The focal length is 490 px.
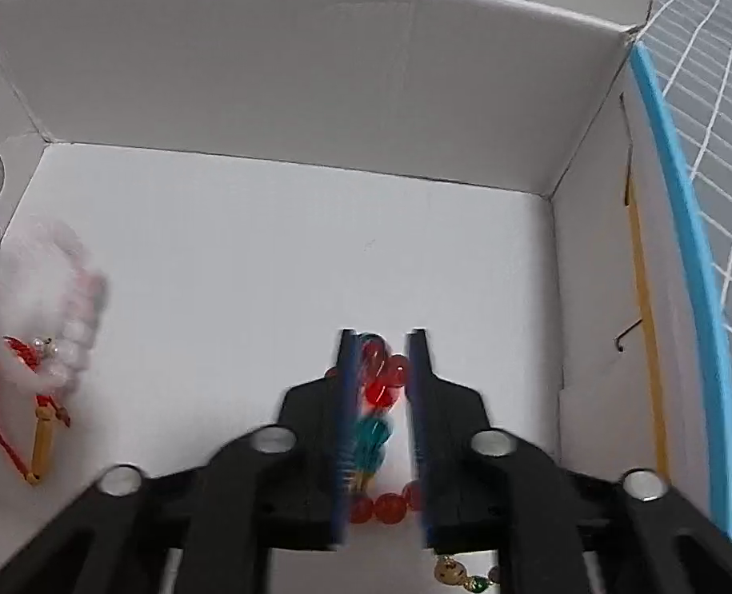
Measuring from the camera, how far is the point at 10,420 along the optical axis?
20.4 cm

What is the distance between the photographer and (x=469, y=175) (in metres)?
0.26

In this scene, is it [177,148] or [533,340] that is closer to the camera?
[533,340]

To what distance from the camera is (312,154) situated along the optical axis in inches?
10.28

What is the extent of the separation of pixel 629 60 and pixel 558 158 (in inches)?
3.04

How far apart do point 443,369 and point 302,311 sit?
7.2 centimetres

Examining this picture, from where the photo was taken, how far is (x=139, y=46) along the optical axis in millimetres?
198

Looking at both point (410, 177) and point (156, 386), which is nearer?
point (156, 386)

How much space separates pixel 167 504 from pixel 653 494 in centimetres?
7.9

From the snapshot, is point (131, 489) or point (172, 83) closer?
point (131, 489)

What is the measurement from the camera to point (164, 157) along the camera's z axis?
0.27 meters

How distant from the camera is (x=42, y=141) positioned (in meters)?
0.26

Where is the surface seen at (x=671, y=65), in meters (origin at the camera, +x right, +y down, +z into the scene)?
(0.288, -0.208, 0.359)

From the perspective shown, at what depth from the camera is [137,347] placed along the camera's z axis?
8.83 inches

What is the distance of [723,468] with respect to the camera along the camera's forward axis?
0.10 m

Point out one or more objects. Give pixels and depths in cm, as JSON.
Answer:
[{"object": "box", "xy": [295, 225], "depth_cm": 25.4}]

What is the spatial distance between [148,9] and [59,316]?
0.531 feet

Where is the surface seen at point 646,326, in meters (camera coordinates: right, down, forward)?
(0.094, 0.013, 0.147)
